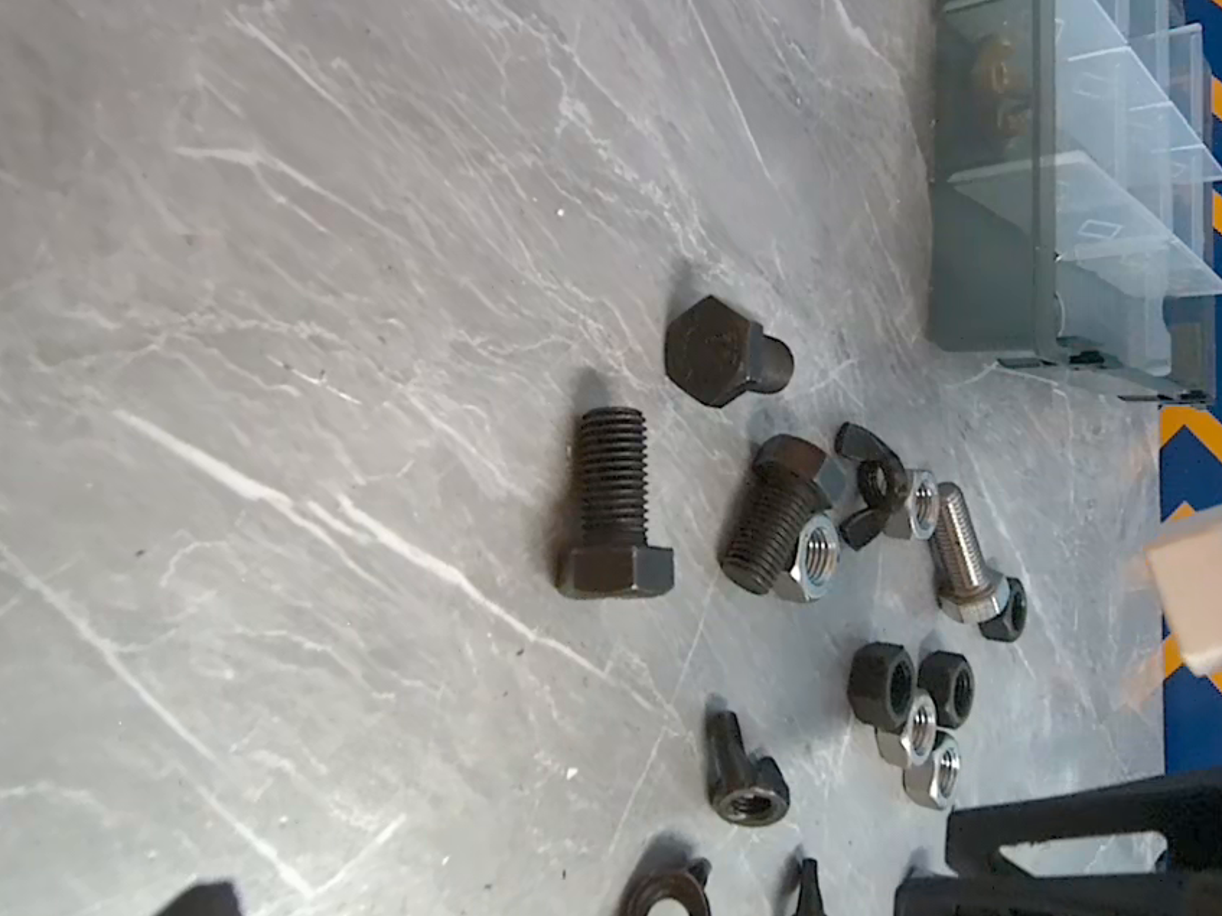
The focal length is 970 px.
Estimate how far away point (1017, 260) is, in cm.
36.5
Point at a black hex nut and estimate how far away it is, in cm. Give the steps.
Position in the image: (726, 361)
Edges: (671, 321), (771, 393)
Span in pixels = √((771 - 671)² + (393 - 321)²) = 123 px
True span ≈ 3.1 cm
Distance from the camera = focal length × true span / span in pixels = 970 × 3.1 / 123 = 24.4 cm
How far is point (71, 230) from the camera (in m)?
0.146
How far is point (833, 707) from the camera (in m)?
0.319
